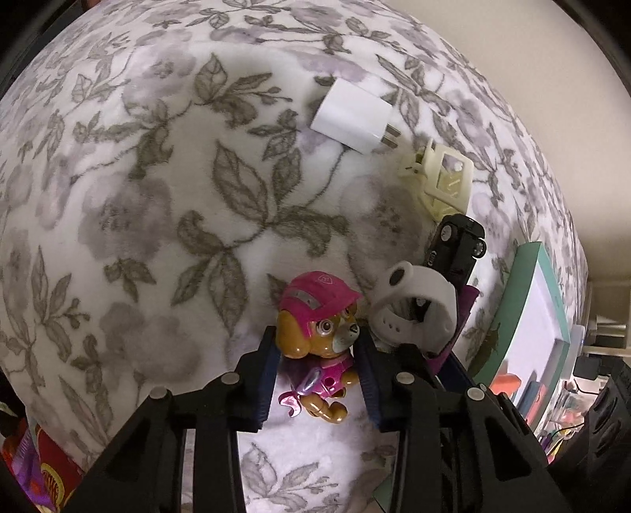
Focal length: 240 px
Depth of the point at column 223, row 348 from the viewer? 12.0 centimetres
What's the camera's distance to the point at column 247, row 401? 7.1 centimetres
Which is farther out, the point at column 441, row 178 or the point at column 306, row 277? the point at column 441, row 178
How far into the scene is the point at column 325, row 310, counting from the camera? 9.8 centimetres
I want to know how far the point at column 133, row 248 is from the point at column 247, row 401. 10.4 centimetres
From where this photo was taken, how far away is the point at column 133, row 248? 10.8 centimetres
